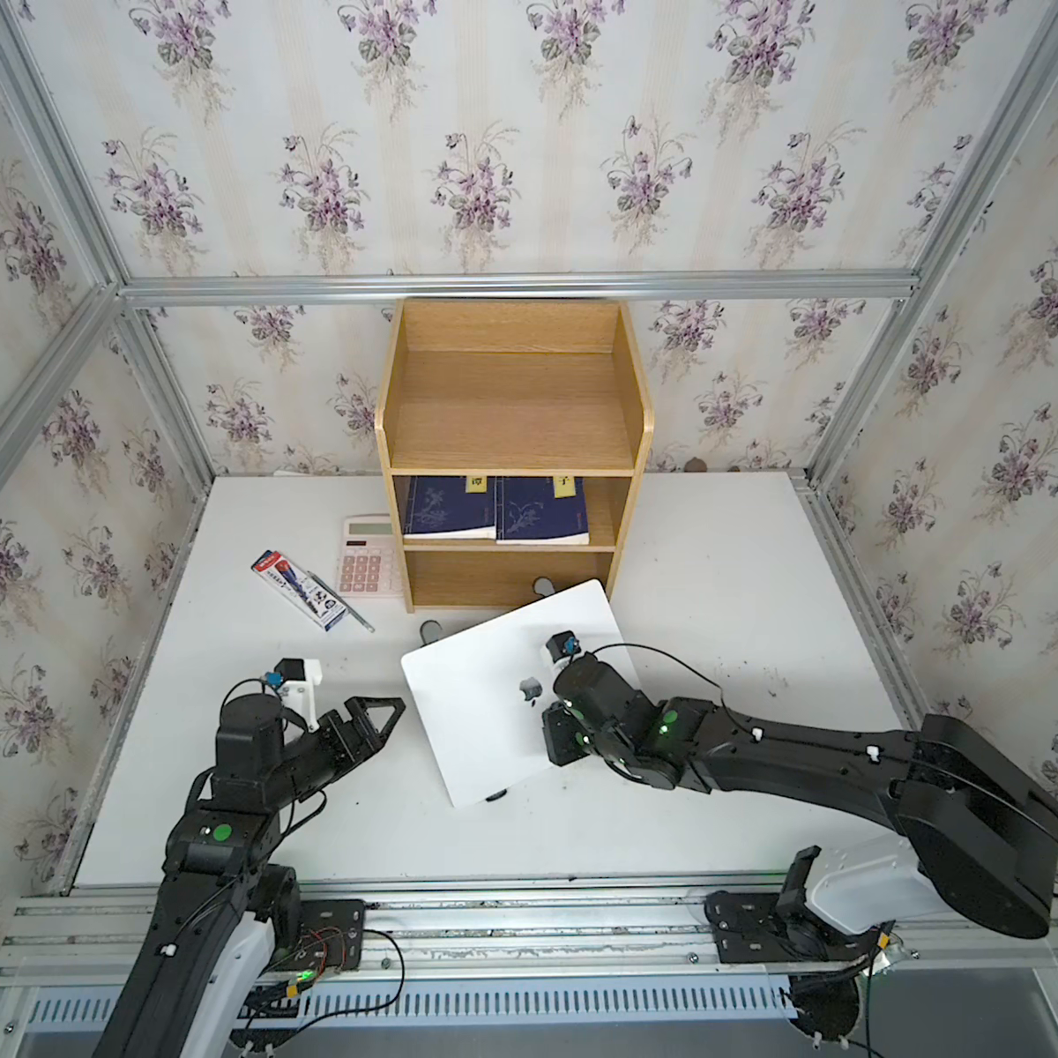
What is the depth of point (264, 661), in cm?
75.3
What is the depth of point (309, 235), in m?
0.932
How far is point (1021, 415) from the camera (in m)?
0.831
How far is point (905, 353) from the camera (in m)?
1.039
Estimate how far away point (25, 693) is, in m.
0.794
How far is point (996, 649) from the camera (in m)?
0.873
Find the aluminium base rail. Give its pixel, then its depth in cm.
(440, 958), 73.3 cm
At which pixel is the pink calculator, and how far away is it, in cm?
(368, 567), 106.7 cm
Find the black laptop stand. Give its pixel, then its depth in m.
(430, 631), 0.870 m
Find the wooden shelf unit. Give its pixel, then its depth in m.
(515, 434), 0.835 m
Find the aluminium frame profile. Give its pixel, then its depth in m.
(118, 294), 0.941 m
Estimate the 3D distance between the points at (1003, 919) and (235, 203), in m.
1.108
